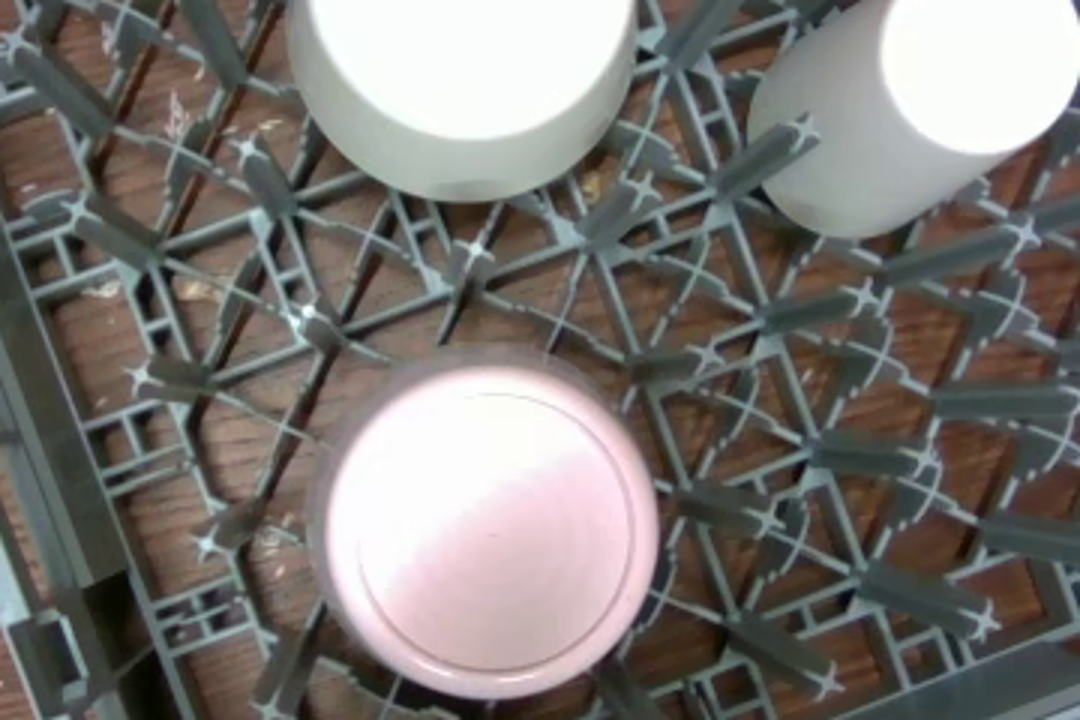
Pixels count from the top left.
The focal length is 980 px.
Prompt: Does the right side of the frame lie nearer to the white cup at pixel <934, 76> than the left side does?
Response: yes

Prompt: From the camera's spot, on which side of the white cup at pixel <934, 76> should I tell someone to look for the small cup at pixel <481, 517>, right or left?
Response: left

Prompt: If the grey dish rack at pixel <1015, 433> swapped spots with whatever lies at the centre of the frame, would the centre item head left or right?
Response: right

